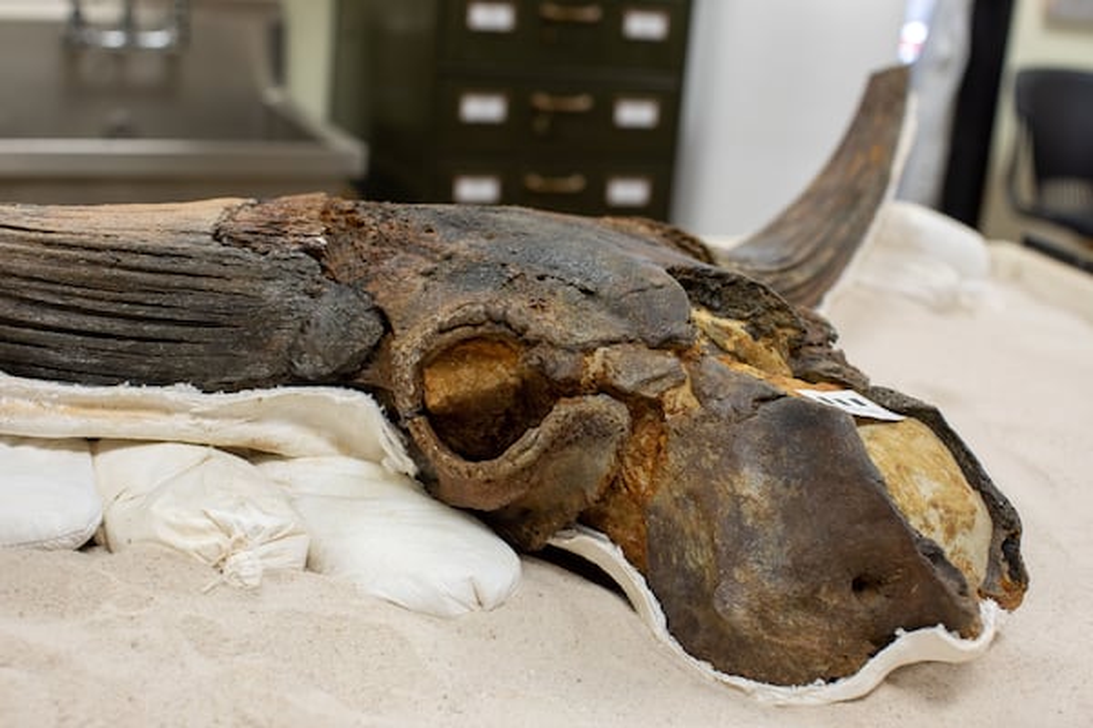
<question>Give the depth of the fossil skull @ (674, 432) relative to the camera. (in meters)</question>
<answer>About 1.299 m.</answer>
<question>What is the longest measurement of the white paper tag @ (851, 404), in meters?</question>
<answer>About 0.068 m.</answer>
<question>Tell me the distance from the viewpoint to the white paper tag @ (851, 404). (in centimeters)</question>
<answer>About 131.2 cm.</answer>
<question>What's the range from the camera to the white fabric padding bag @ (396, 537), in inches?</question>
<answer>About 52.1 in.</answer>
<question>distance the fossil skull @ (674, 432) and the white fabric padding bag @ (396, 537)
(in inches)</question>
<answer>About 7.3 in.</answer>
